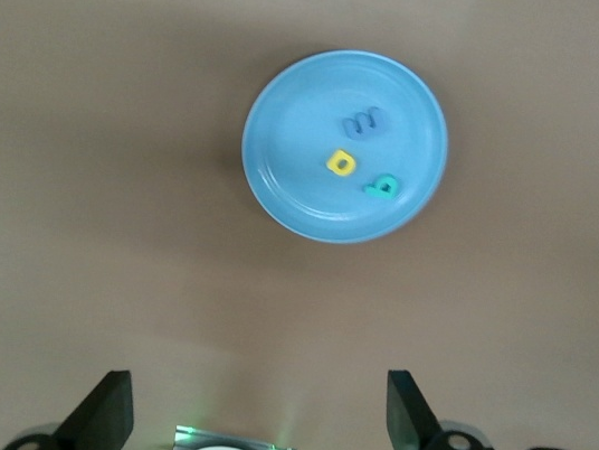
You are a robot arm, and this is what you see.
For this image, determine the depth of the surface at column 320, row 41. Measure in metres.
Maybe 0.395 m.

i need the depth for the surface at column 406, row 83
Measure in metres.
The surface at column 406, row 83 sits about 0.400 m away.

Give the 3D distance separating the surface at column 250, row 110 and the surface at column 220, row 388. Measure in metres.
Somewhere around 0.414 m.

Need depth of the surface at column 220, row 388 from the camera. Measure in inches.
Depth: 24.5 in.

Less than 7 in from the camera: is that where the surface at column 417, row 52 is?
No.

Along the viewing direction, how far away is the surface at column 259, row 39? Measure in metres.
I'd estimate 0.394 m.

